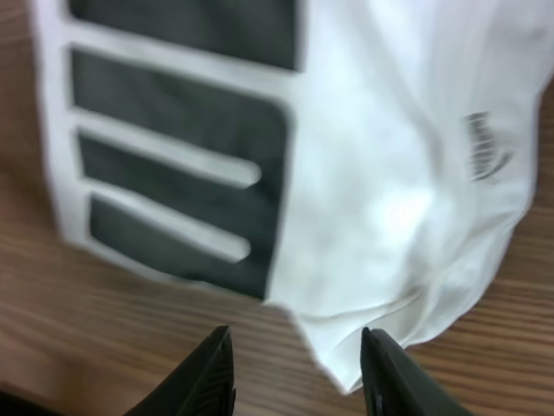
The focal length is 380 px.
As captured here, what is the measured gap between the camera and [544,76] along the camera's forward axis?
0.387 feet

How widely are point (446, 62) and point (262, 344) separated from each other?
18.3 centimetres

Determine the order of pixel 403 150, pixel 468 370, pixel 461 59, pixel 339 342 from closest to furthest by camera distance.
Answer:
pixel 461 59 < pixel 403 150 < pixel 468 370 < pixel 339 342

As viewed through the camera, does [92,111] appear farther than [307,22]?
Yes

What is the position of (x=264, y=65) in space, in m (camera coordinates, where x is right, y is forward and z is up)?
(-0.005, 0.156, 0.059)

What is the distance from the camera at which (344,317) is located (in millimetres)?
188

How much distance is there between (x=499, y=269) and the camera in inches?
5.88

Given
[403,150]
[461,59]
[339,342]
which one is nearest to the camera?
[461,59]

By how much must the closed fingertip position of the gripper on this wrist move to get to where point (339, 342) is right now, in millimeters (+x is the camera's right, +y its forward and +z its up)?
(27, 103, -37)

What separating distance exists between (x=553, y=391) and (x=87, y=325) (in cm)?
31.7

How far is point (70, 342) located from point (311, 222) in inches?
10.77

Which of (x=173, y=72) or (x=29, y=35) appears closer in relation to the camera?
(x=173, y=72)

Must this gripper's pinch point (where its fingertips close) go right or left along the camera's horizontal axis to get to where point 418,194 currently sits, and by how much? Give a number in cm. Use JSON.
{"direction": "right", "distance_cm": 5.0}

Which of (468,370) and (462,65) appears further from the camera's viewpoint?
(468,370)

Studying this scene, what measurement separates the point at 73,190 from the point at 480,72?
240 mm

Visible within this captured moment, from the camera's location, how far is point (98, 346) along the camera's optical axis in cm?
31.7

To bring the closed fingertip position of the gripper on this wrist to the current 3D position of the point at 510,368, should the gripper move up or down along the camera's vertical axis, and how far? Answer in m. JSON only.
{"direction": "down", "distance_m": 0.039}

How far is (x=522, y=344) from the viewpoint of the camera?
6.17 inches

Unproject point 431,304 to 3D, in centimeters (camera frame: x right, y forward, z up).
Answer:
(6.9, 16.2, -4.3)

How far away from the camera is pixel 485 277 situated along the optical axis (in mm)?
151

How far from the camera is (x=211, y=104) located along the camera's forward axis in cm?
17.6

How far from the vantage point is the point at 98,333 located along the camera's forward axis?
12.19 inches

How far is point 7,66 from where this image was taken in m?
0.233

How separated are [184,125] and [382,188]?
102 millimetres

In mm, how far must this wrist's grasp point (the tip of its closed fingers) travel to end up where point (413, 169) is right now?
85

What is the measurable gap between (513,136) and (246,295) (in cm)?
15.7

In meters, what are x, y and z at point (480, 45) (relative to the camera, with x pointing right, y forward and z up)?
(0.068, 0.120, 0.054)
